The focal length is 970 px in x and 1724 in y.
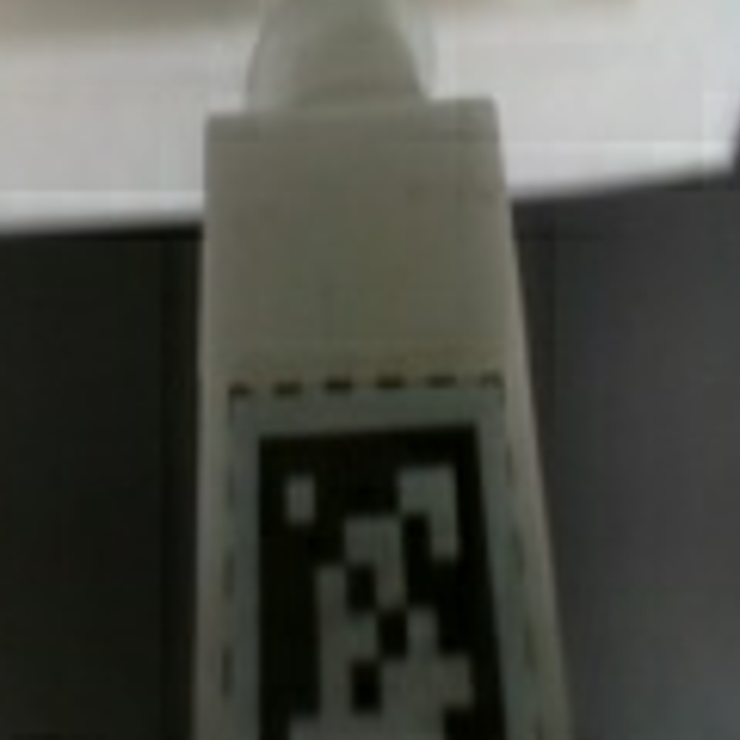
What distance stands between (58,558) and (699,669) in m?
0.216

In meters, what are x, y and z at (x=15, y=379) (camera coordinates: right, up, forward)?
(-0.093, -0.001, 0.253)

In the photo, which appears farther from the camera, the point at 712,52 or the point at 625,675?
the point at 625,675

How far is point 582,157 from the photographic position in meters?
0.195

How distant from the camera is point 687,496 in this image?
0.988 ft

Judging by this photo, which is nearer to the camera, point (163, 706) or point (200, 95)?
point (200, 95)

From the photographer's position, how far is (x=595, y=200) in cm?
24.3

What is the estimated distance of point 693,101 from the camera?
19.1 cm

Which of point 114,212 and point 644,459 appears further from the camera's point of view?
point 644,459

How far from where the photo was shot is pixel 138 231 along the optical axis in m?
0.232

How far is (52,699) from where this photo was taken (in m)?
0.325

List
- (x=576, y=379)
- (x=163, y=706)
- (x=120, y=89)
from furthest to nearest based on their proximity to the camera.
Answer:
(x=163, y=706), (x=576, y=379), (x=120, y=89)

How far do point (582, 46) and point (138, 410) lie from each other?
0.448 ft

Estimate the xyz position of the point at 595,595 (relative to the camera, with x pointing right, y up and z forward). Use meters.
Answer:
(0.072, -0.041, 0.322)

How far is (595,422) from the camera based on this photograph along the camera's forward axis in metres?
0.283

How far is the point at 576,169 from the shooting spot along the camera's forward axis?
7.74 inches

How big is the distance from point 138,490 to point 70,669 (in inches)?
2.45

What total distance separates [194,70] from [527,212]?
9.9 centimetres

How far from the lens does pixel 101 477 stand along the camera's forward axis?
10.82 inches

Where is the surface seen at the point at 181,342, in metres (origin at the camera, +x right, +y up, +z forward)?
(-0.049, 0.004, 0.253)

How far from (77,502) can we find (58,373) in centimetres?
3.3

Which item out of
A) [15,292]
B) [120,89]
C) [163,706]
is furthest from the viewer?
[163,706]

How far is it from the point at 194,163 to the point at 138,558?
0.128 m
